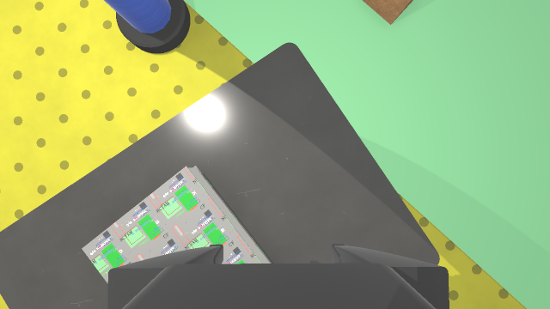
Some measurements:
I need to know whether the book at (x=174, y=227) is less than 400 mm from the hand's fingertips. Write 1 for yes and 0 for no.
1
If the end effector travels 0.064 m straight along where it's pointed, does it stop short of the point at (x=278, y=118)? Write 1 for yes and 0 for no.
1
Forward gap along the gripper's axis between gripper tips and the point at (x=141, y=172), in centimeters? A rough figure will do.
16 cm
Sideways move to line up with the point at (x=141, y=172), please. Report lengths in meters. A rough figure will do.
Left 0.18 m
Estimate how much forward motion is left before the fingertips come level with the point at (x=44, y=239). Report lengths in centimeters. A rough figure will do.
16 cm
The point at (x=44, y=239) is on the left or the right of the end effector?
Left
